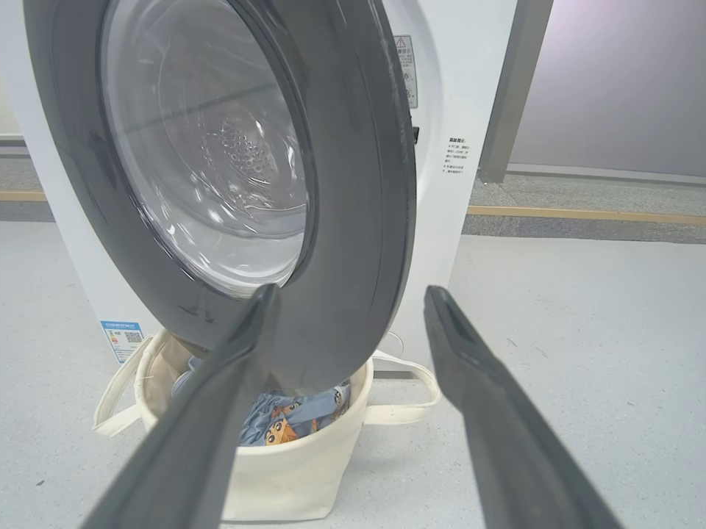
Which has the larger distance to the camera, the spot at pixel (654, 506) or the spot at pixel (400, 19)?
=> the spot at pixel (654, 506)
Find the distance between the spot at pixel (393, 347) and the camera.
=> ~65.7cm
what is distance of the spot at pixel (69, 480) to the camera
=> ~52.2cm
